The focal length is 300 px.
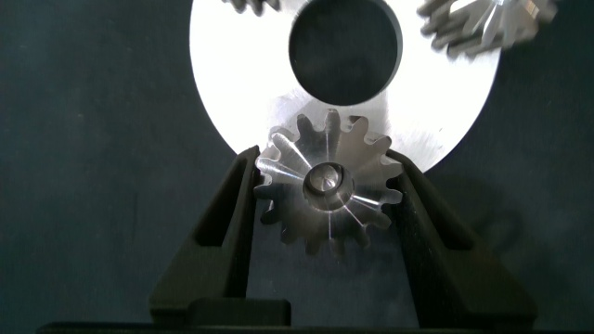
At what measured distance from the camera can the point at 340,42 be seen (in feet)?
0.452

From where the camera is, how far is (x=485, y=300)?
66 millimetres

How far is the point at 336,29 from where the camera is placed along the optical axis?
0.449ft

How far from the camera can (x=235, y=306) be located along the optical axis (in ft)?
0.204

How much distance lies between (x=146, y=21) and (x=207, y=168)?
0.241 feet

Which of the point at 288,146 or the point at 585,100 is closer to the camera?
the point at 288,146

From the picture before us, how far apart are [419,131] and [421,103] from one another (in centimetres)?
1.3

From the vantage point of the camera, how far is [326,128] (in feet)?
0.312

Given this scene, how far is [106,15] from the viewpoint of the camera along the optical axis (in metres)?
0.138

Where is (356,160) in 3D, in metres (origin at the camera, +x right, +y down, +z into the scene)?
(0.019, -0.002, 0.096)

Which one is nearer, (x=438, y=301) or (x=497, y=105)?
(x=438, y=301)

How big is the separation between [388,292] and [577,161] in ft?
0.385

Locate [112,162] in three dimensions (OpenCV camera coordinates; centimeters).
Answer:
(-9.3, -0.2, 15.1)

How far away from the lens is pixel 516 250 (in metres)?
0.161

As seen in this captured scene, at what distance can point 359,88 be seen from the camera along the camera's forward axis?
142 mm

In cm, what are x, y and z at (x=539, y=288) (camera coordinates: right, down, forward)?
(13.4, 6.7, 16.5)

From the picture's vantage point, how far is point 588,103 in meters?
0.145

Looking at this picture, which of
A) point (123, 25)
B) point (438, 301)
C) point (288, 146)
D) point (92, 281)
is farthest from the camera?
point (92, 281)

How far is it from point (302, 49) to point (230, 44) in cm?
3.2

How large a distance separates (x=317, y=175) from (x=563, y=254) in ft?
0.514

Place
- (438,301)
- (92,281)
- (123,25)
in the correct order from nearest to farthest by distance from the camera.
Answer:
(438,301) → (123,25) → (92,281)

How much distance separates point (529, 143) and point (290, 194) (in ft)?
0.430

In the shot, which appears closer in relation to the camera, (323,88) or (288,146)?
(288,146)
